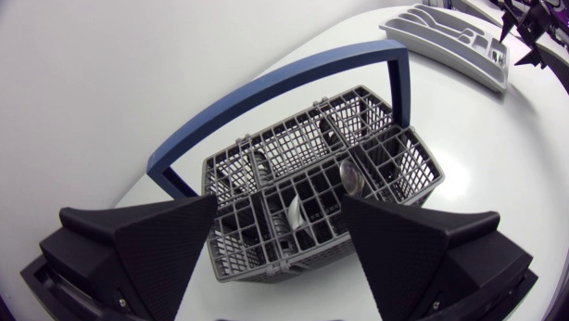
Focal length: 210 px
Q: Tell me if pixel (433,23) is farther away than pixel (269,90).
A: yes
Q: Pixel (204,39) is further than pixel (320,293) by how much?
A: around 7.5 inches
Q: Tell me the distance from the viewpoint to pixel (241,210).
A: around 7.2 inches
